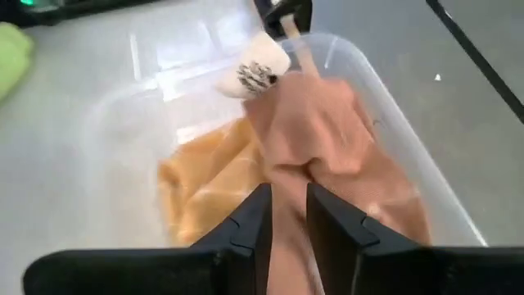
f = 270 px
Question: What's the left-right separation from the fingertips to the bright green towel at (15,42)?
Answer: 329 mm to the left

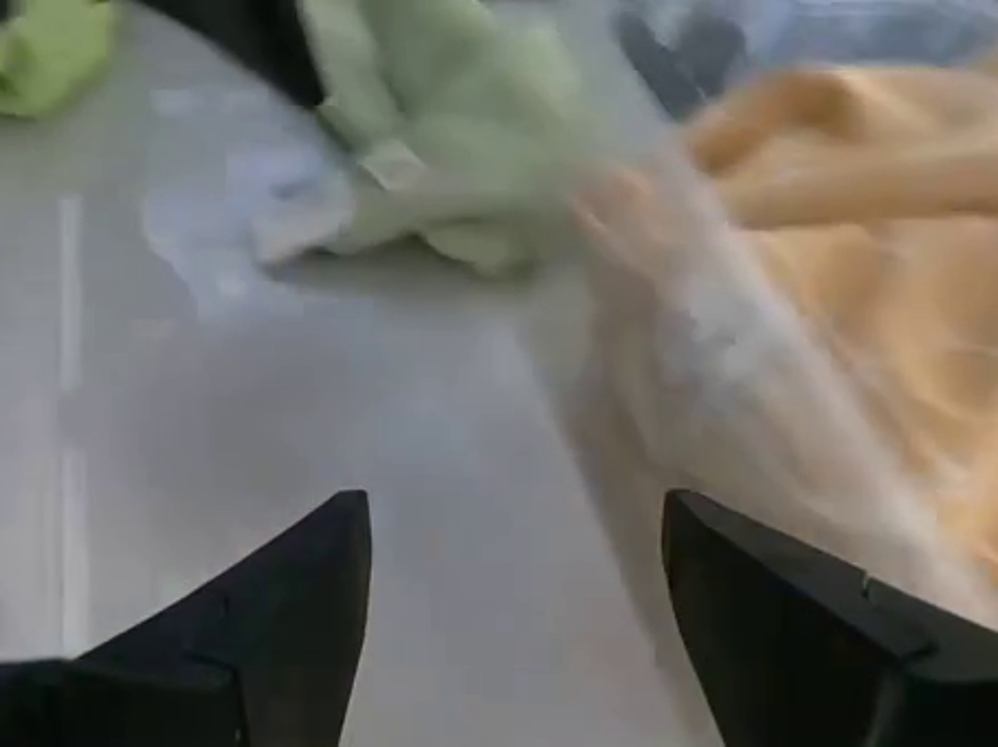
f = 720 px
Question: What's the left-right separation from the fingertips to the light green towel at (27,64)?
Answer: 213 mm to the left

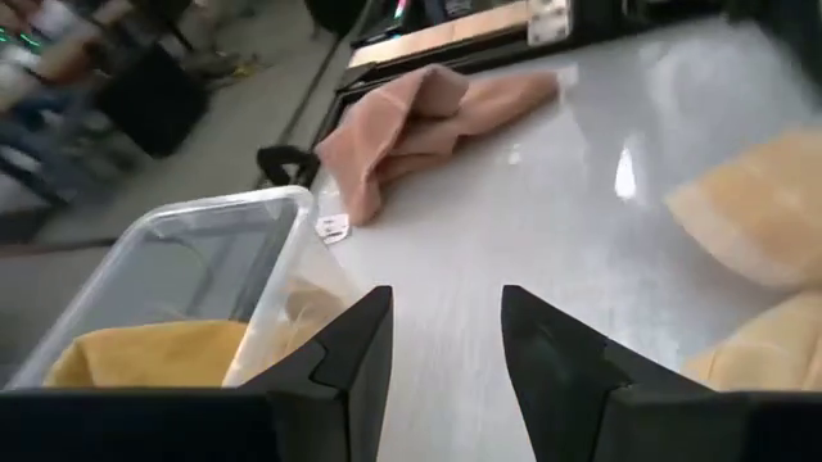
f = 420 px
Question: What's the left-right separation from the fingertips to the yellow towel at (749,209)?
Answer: 211 mm to the right

